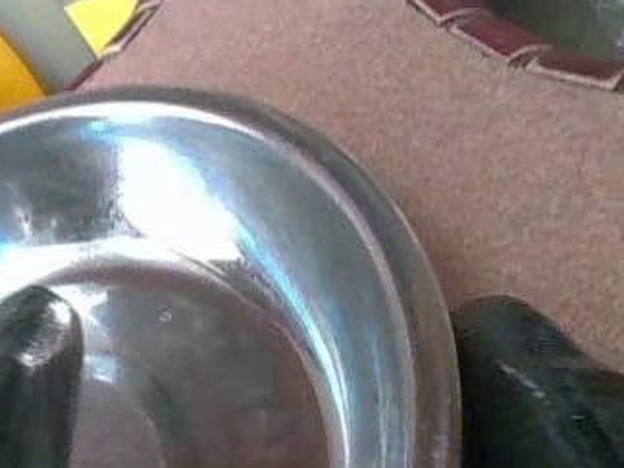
Please tell me whether the spot at pixel (x=495, y=178) or the spot at pixel (x=386, y=411) is farther from the camera. Format: JSON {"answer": "spot at pixel (x=495, y=178)"}
distance camera the spot at pixel (x=62, y=428)
Use m. Format: JSON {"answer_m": 0.096}
In this image, is the spot at pixel (x=357, y=415) over 0.05 m away from the camera? Format: JSON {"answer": true}
